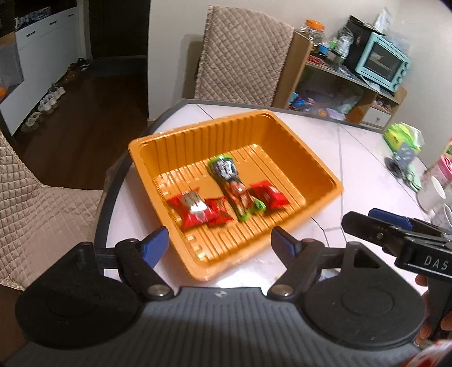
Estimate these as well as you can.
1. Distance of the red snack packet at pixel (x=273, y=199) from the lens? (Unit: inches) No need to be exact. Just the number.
12
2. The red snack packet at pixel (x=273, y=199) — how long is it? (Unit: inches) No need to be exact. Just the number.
2
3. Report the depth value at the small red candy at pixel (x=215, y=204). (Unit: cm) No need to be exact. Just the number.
30
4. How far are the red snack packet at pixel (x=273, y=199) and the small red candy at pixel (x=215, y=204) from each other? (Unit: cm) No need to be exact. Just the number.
9
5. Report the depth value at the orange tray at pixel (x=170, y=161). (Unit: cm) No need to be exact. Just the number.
33
